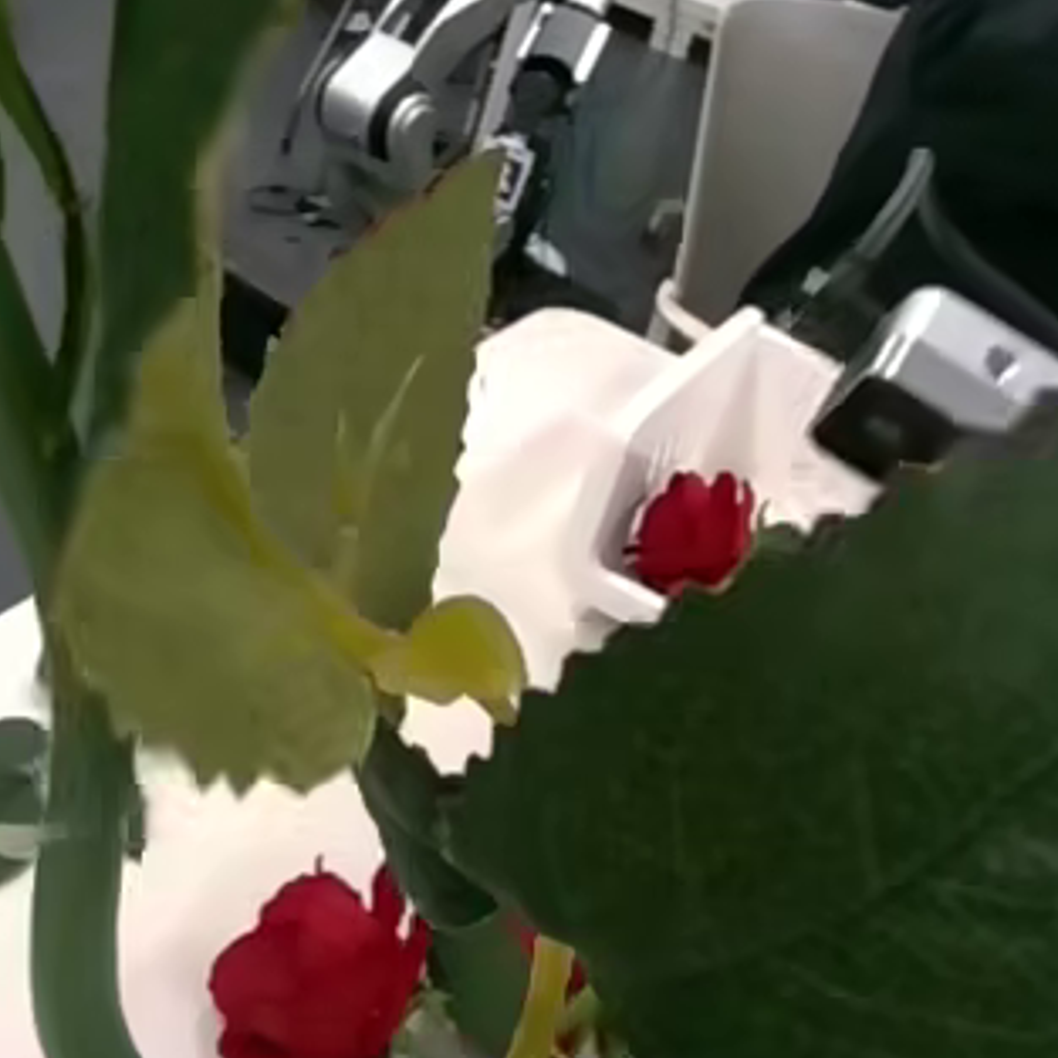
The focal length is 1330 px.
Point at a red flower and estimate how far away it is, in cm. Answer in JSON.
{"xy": [319, 981], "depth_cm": 45.0}
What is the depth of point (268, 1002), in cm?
45.1
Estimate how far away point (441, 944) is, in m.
0.460
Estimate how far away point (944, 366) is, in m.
0.265
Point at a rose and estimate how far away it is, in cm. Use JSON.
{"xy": [691, 532], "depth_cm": 75.8}
